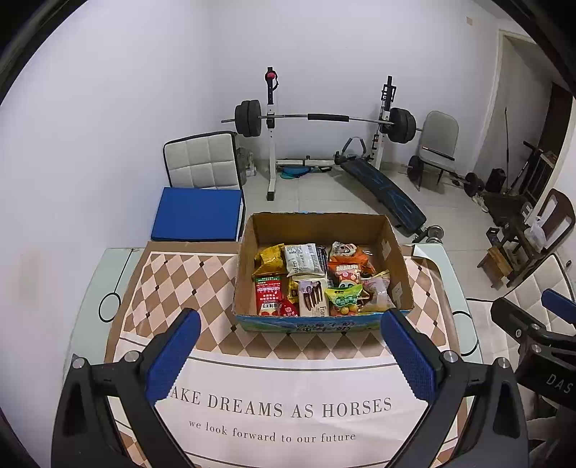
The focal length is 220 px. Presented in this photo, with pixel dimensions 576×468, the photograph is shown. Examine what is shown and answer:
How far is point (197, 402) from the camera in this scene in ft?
1.09

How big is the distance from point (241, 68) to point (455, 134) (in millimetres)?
2082

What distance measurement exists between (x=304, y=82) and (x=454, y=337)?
1.96 m

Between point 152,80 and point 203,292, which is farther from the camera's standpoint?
point 152,80

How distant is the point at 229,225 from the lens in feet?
3.22

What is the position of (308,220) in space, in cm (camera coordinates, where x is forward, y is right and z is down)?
(52.0, 4.4, -5.6)

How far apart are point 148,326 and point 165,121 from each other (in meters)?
1.00

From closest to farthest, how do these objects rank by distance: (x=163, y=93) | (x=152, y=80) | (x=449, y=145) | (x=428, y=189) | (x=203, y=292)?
1. (x=203, y=292)
2. (x=152, y=80)
3. (x=163, y=93)
4. (x=449, y=145)
5. (x=428, y=189)

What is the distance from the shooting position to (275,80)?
54.92 inches

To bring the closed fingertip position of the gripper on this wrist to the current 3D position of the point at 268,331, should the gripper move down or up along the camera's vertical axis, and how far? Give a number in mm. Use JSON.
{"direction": "down", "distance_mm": 146}

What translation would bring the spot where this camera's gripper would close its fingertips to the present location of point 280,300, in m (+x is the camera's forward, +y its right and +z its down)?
(0.343, -0.019, 0.088)

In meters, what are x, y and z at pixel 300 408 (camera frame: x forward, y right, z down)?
(0.334, 0.021, 0.309)

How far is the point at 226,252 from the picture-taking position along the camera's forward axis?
0.58m

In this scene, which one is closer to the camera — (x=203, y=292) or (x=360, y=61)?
(x=203, y=292)

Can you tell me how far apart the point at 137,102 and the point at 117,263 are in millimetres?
675

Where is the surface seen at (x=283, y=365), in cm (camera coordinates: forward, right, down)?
(39.3, -1.2, 24.2)

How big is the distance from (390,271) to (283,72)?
1.79 m

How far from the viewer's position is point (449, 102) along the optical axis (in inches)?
56.30

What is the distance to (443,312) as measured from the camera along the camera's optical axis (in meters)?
0.44

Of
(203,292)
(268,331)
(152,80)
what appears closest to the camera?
(268,331)

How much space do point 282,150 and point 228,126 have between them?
587 millimetres

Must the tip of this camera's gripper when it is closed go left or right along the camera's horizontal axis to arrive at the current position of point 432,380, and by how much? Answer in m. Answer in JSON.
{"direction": "right", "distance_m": 0.053}

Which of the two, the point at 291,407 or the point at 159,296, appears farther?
the point at 159,296

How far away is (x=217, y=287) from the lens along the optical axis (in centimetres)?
51.4

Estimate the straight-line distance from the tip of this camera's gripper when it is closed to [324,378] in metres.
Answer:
0.34

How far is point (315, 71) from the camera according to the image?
4.667 ft

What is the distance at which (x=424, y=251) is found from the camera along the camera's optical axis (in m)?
0.57
